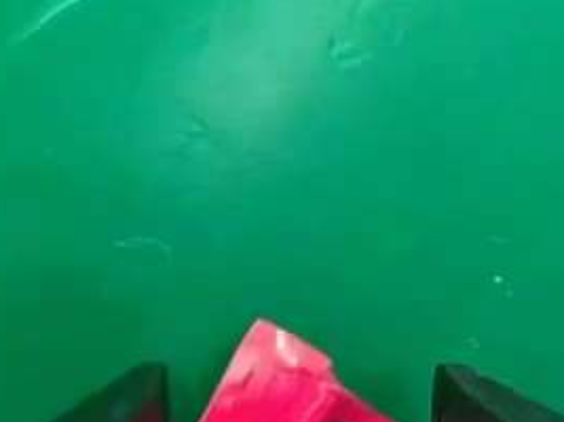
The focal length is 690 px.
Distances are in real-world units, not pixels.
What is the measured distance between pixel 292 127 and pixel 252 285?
0.028 meters

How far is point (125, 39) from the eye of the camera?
11.3 cm

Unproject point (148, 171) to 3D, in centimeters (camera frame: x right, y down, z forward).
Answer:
(-2.2, -0.6, 11.4)

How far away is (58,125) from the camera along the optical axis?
0.110m

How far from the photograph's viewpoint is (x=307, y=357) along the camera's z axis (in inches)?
4.13

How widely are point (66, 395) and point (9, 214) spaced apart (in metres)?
0.031

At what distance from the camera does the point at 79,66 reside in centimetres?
11.1

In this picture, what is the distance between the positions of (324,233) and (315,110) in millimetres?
21

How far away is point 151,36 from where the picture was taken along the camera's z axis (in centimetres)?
11.4

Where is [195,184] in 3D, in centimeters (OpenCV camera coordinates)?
(-1.5, -0.4, 11.5)

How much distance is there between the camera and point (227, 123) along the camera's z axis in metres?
0.117

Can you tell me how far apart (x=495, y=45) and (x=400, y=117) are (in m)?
0.022

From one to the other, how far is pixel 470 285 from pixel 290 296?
0.111 ft

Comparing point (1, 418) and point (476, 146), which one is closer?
point (1, 418)

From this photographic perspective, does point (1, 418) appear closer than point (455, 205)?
Yes

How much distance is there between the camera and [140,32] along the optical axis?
114mm

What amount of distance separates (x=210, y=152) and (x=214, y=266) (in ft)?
0.063

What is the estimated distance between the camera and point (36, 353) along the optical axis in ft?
0.352

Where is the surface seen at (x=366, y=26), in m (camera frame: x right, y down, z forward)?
(0.014, -0.032, 0.123)

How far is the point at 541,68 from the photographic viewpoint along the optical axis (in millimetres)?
130
